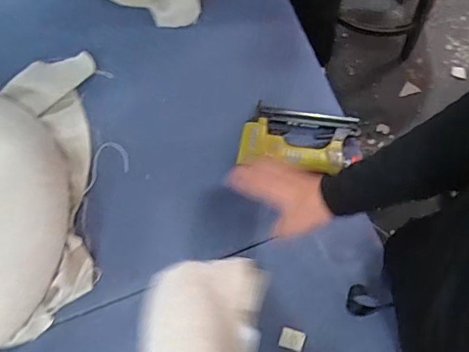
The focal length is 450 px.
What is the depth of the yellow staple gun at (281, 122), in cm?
75.3
